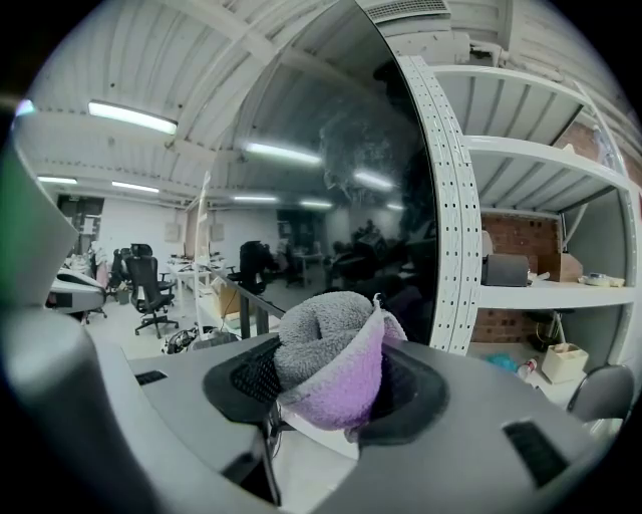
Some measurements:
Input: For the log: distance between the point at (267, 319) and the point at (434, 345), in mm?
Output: 595 millimeters
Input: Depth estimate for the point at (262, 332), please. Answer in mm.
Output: 572 millimeters
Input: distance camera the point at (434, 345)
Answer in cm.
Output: 32.2 centimeters
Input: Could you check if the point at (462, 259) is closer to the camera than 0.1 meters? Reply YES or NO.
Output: NO
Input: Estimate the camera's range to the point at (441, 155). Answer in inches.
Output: 12.4 inches
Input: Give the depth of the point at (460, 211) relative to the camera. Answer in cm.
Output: 30.0 centimeters
